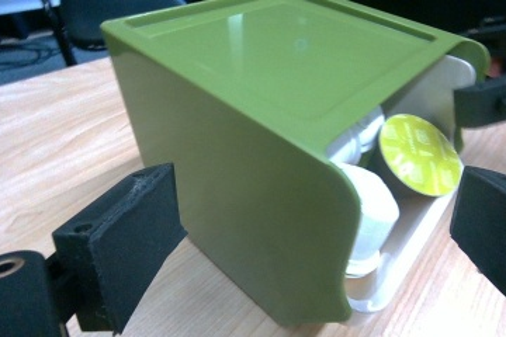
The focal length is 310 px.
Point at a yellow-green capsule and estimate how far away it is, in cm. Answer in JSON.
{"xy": [419, 155], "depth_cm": 17.1}
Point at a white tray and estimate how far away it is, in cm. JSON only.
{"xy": [402, 238], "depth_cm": 15.4}
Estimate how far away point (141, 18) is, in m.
0.14
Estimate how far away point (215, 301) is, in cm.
17.8
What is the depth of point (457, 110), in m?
0.16
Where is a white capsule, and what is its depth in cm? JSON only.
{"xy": [371, 211], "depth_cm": 12.6}
